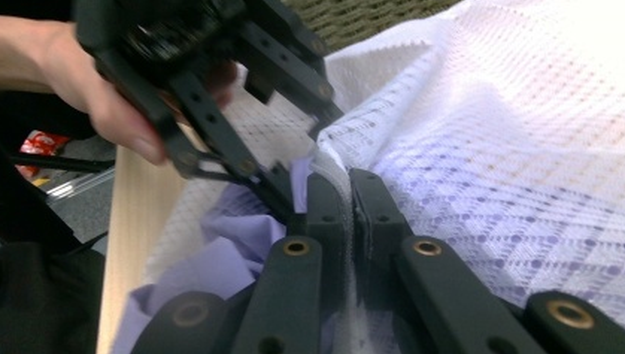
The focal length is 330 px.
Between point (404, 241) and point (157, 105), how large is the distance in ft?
0.349

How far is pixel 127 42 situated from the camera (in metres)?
0.121

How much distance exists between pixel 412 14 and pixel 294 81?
19.9 cm

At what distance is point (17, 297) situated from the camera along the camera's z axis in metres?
0.232

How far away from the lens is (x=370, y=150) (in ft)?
0.479

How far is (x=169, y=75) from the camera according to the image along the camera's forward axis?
0.129 metres

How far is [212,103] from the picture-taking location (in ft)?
0.435

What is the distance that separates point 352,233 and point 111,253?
202mm

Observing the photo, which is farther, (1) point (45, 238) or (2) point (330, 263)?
(1) point (45, 238)

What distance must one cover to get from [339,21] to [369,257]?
0.250 metres

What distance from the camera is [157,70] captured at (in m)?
0.126

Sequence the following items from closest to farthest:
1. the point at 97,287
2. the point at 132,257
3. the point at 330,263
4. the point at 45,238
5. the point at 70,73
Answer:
1. the point at 330,263
2. the point at 70,73
3. the point at 132,257
4. the point at 97,287
5. the point at 45,238

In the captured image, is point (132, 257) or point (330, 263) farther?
point (132, 257)

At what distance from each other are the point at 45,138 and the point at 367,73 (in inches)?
71.79

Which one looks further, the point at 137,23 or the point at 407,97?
the point at 407,97

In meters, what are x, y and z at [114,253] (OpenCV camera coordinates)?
(-0.134, 0.052, 0.219)

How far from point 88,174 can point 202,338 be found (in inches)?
63.77

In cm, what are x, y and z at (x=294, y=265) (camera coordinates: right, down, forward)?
(-0.4, 1.7, 6.4)

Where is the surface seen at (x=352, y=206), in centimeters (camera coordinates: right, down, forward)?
(1.1, 0.8, 9.0)

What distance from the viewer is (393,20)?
0.289m

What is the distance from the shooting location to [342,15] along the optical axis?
0.899 feet

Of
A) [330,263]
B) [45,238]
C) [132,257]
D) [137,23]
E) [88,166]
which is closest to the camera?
[330,263]

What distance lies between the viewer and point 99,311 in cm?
23.7
